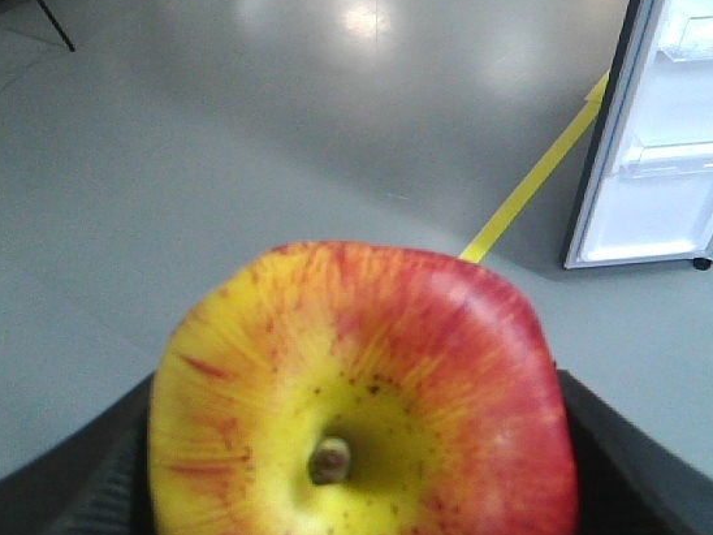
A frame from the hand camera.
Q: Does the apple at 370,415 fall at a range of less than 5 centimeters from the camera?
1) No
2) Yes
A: 1
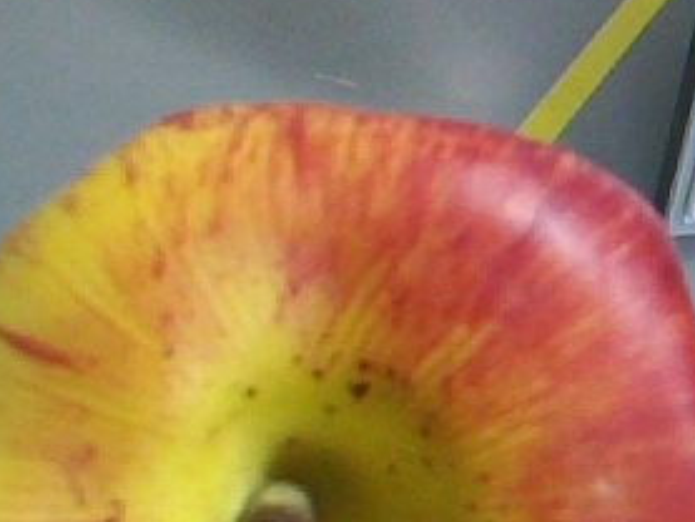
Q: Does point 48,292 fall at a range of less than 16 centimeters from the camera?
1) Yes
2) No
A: 1
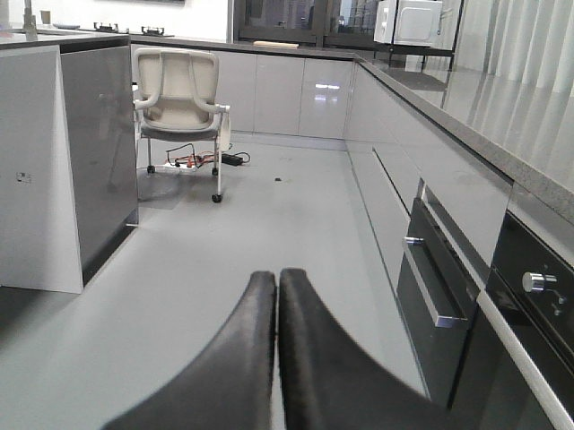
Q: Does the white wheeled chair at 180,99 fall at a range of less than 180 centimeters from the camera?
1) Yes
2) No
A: 2
